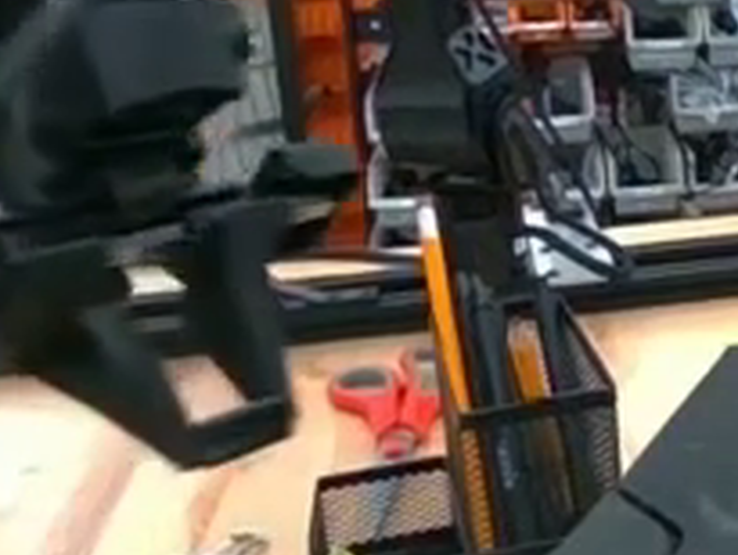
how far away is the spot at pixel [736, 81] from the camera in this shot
219 centimeters or so.
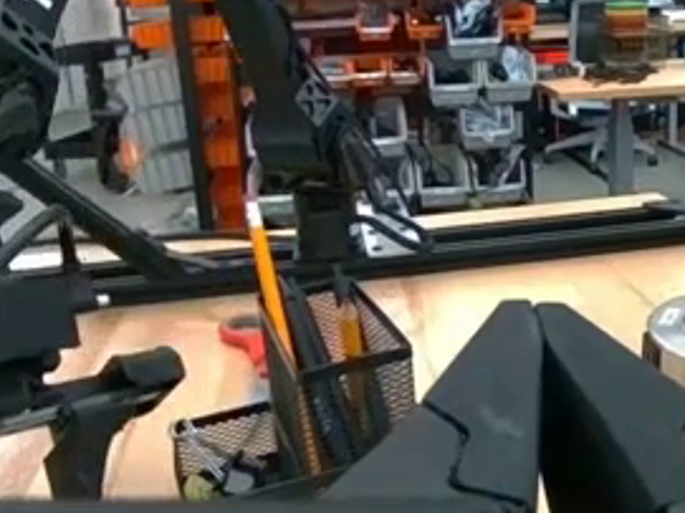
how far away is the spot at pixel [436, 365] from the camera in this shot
57 centimeters or so.
